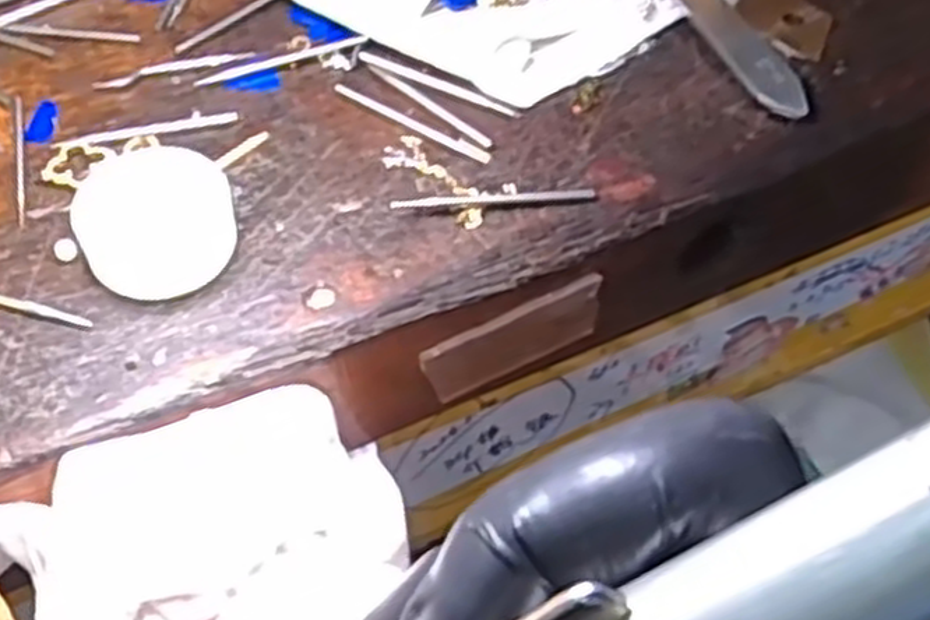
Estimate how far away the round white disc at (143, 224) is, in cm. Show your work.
Edges: (69, 224), (237, 224)
Physical size ≈ 3.6 cm
Size in pixels = 237 - 69 = 168 px
Focal length ≈ 1010 px
Depth = focal length * physical size / size in pixels = 1010 * 3.6 / 168 = 21.6 cm
